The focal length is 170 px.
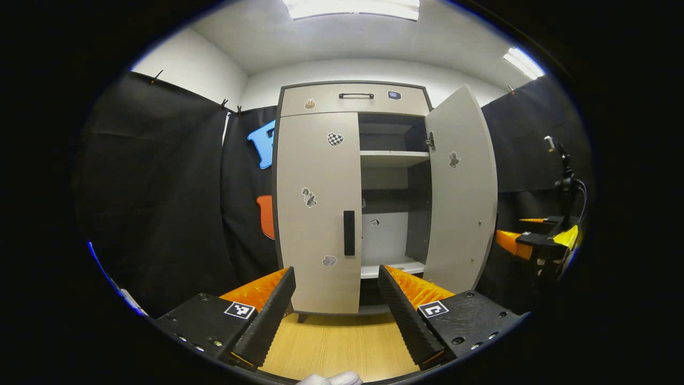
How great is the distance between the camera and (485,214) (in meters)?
0.242

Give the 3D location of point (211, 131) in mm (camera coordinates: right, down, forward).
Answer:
(-769, -428, 744)

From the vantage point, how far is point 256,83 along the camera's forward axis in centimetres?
120.8

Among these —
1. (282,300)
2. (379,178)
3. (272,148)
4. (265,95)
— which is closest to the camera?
(282,300)

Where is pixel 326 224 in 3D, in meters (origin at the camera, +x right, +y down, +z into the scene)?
(-0.040, 0.095, 0.468)

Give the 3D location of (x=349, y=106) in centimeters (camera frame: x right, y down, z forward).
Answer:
(2.9, -31.6, 47.1)

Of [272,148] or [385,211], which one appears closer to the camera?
[272,148]

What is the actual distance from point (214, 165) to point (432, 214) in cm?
109.3

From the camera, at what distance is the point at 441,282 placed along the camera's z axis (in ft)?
1.179

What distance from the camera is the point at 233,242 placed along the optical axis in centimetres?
87.7

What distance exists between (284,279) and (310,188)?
365mm

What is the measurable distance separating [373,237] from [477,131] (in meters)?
0.645

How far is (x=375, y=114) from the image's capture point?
0.483 metres

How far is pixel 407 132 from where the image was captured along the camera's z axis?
664mm

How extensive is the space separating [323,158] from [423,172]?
0.351m

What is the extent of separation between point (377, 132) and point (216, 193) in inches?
36.66

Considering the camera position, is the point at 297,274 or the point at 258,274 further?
the point at 258,274

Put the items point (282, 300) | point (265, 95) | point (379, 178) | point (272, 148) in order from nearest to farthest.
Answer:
1. point (282, 300)
2. point (272, 148)
3. point (379, 178)
4. point (265, 95)

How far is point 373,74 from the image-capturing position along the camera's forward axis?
3.677ft

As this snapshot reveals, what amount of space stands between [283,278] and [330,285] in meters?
0.443

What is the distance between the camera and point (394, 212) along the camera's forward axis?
749mm

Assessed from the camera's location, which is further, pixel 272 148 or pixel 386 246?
pixel 386 246

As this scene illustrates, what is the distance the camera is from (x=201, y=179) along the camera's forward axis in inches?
27.76
